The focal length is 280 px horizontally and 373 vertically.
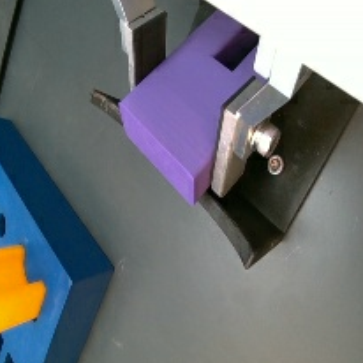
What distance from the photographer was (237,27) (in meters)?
0.173

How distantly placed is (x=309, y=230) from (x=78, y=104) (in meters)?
0.234

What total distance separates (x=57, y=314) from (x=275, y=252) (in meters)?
0.177

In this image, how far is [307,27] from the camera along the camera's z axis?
2.71 inches

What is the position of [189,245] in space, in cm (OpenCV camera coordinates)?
(0.6, 3.8, 21.9)

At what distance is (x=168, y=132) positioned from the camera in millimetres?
137

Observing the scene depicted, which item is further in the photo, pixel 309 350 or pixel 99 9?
pixel 99 9

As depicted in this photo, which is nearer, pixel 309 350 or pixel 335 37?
pixel 335 37

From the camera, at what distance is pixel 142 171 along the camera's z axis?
24.3 centimetres

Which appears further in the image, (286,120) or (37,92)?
(37,92)

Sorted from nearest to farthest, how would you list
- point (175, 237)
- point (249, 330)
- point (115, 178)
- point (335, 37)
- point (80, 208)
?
point (335, 37) < point (249, 330) < point (175, 237) < point (115, 178) < point (80, 208)

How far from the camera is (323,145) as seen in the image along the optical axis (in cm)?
16.8

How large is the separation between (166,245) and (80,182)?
0.115 m

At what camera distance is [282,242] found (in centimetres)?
18.5

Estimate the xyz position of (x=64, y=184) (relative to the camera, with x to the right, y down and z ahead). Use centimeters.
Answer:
(-12.9, 0.2, 29.5)

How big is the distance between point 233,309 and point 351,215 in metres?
0.089

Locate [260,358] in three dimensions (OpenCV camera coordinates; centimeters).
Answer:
(5.4, 9.2, 19.0)

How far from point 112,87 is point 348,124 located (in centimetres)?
19.5

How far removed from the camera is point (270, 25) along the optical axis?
0.249ft

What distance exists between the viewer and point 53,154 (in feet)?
1.002

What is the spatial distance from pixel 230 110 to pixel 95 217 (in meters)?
0.197

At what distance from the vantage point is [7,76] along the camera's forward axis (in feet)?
1.170

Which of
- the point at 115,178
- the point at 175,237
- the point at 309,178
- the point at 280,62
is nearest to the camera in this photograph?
the point at 280,62
